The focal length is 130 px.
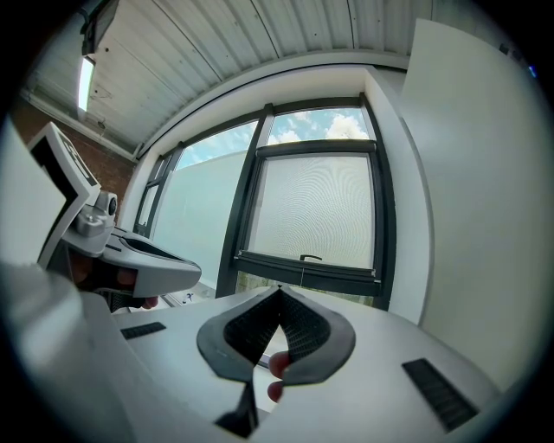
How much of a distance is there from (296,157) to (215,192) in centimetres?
76.8

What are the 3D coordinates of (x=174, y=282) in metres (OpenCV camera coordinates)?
(-0.088, 0.052, 0.087)

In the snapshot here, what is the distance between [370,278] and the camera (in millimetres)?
544

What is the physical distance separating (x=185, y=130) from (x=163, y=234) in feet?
4.898

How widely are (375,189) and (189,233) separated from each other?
5.131 feet

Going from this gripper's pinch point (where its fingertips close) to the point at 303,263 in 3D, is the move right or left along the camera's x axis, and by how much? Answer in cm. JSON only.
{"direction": "right", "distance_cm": 13.9}

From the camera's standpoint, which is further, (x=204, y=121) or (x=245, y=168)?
(x=204, y=121)

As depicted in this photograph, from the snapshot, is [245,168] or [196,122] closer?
[245,168]

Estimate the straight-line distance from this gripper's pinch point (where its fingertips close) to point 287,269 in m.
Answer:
0.637

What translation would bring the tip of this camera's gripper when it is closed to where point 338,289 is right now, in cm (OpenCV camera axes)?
(31.3, 29.7, 48.4)

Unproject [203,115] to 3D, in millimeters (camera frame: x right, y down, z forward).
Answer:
(-913, -1287, 1207)

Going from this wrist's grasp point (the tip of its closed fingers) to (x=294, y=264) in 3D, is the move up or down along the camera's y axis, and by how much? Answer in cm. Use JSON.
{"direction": "down", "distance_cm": 18.6}

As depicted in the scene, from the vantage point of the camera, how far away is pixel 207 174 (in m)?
1.233

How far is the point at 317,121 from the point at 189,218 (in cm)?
153.1

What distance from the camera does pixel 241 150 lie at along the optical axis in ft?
3.657

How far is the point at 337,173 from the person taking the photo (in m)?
0.791

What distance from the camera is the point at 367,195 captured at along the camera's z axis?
697 mm

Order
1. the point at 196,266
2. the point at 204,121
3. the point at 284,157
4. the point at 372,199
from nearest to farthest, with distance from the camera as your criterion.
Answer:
the point at 196,266 → the point at 372,199 → the point at 284,157 → the point at 204,121

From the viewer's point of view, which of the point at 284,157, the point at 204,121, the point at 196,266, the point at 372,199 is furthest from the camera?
the point at 204,121

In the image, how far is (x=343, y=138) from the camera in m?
0.828

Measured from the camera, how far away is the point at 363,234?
658 mm

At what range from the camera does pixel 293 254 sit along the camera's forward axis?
76.4cm

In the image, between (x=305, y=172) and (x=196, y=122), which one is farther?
(x=196, y=122)

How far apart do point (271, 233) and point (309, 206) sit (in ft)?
0.974

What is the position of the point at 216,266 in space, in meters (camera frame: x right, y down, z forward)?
(-0.485, 0.360, 0.937)

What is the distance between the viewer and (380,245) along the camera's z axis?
56.2 centimetres

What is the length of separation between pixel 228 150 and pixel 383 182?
4.419ft
